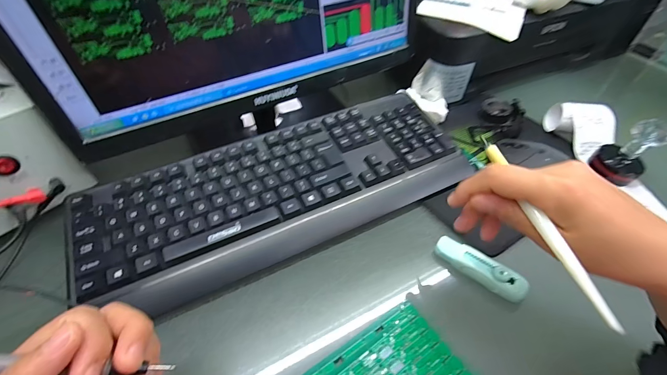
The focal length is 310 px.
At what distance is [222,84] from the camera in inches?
13.96

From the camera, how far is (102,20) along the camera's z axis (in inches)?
10.76

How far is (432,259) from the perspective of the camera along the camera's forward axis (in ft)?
1.057

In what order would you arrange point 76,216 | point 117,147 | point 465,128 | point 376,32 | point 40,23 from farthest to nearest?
point 465,128, point 376,32, point 117,147, point 76,216, point 40,23

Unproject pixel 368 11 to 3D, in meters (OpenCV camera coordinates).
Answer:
(0.043, -0.221, 0.391)

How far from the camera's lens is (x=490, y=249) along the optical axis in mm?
327

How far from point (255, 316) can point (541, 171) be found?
0.839 ft

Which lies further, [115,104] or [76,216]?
[115,104]

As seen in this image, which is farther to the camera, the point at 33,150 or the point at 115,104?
the point at 115,104

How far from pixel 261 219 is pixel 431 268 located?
180mm

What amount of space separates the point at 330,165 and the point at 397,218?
0.321 feet

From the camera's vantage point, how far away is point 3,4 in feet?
0.781

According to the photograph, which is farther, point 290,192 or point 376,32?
point 376,32

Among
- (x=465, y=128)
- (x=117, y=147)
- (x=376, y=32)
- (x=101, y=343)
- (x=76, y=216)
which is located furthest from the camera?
(x=465, y=128)

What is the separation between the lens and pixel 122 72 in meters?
0.475

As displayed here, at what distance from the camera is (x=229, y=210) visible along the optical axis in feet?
1.055

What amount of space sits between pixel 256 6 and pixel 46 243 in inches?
13.68

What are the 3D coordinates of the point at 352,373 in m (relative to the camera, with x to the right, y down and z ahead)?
(0.015, 0.148, 0.249)

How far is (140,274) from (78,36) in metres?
0.216

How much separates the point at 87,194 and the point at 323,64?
1.003 ft

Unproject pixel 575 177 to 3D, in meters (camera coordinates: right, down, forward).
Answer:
(0.151, -0.006, 0.194)

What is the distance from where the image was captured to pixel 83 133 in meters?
0.312

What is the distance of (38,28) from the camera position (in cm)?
25.5
